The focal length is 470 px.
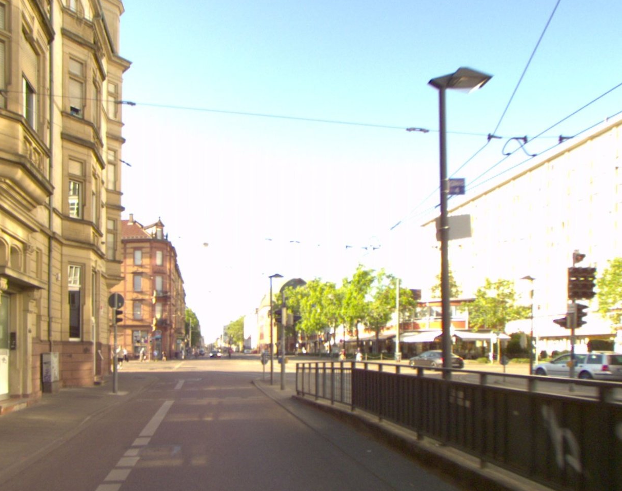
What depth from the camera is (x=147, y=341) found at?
5914 cm

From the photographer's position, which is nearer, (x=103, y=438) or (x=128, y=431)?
(x=103, y=438)

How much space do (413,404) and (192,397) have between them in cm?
1050

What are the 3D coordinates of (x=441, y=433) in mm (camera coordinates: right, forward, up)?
(1447, 5357, -2118)

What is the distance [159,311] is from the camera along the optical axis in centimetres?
6172

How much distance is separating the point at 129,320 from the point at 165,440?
188ft

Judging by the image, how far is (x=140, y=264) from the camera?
203 ft

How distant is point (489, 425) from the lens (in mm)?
4485

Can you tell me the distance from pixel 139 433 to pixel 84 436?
1072mm

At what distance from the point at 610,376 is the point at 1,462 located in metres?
22.9

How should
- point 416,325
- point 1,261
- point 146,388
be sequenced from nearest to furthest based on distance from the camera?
point 1,261, point 146,388, point 416,325

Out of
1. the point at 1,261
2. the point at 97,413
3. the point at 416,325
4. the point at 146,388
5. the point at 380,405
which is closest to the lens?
the point at 380,405

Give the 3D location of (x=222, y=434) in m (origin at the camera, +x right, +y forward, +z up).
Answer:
(-1.71, 8.69, -3.71)

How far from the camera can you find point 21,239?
10428 mm

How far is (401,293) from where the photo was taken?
222 ft

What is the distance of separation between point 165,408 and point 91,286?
734 cm

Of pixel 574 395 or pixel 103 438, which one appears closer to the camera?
pixel 103 438

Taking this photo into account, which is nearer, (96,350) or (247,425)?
(247,425)

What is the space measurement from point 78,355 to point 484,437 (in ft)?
50.6

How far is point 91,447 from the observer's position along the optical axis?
7079 millimetres

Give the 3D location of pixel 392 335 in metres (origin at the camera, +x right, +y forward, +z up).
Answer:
(11.55, 71.93, -13.49)

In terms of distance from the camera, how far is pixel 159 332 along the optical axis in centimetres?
6118

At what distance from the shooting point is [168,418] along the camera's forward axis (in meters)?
10.2
